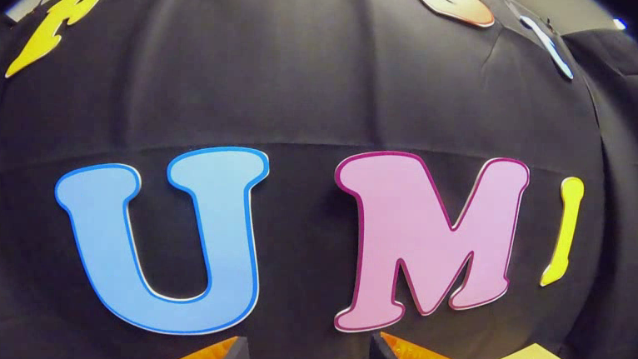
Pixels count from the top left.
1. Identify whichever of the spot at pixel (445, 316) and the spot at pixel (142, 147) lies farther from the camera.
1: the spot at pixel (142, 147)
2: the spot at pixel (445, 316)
2
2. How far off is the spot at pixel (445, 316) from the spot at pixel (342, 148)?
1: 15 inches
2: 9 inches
1
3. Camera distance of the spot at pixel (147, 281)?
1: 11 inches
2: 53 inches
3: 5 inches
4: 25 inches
1
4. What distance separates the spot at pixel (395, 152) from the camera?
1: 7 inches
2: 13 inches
2
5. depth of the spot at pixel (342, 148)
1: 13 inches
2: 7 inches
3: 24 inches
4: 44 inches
1
